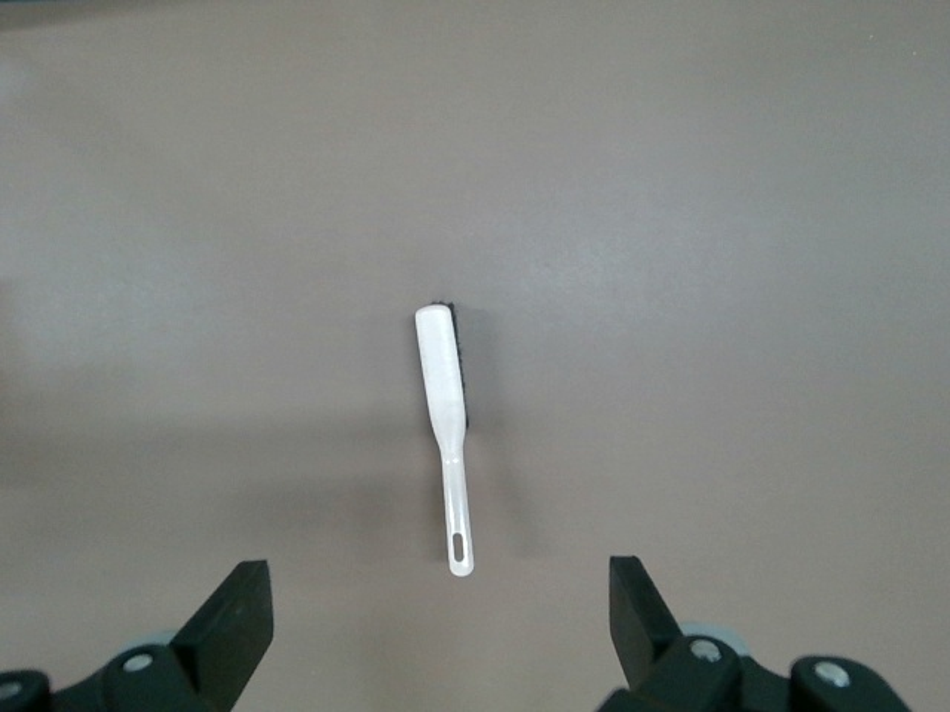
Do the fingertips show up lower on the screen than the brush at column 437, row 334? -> Yes.
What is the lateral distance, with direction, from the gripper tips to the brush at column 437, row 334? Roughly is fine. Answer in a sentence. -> For the fingers to line up with the brush, the hand should shift 28 mm left.
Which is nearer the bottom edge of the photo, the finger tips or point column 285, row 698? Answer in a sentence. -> Point column 285, row 698 is nearer the bottom of the photo than the finger tips.
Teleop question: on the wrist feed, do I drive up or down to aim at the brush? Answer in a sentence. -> Pointing the TCP at the brush means moving it in the image up.
